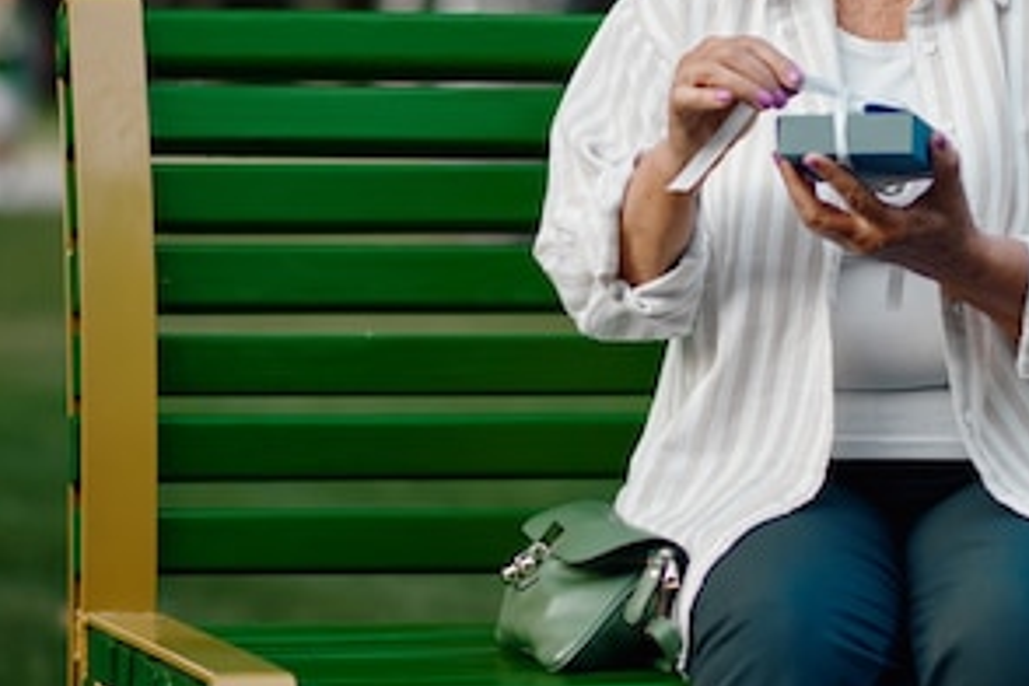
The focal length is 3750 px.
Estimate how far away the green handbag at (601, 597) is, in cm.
377.1
